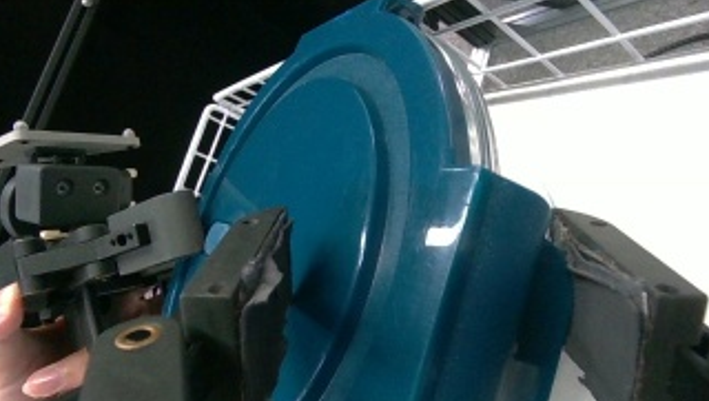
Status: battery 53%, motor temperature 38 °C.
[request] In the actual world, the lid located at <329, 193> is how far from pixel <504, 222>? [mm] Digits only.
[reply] 43
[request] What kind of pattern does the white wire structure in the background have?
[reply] It has an open grid pattern made of crossing white wires.
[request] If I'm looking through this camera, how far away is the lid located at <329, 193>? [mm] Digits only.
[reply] 99
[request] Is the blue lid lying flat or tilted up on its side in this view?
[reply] Tilted up on its side.
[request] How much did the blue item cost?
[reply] Can't tell from the photo.
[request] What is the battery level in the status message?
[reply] 53%
